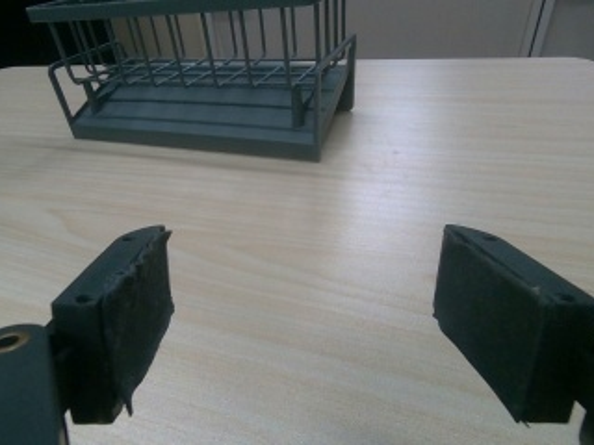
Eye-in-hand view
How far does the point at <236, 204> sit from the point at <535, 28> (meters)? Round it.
1.52m
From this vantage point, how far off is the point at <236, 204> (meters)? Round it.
0.24m
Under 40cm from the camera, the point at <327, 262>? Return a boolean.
true
